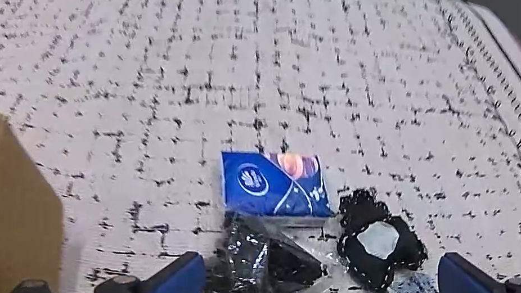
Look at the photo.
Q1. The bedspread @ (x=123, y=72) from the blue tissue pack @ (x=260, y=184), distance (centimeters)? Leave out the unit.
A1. 17.7

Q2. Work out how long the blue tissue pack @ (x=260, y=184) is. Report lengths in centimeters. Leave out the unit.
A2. 6.9

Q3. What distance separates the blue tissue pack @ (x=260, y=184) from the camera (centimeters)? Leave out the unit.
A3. 26.8

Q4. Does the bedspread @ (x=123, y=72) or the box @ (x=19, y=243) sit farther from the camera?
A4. bedspread

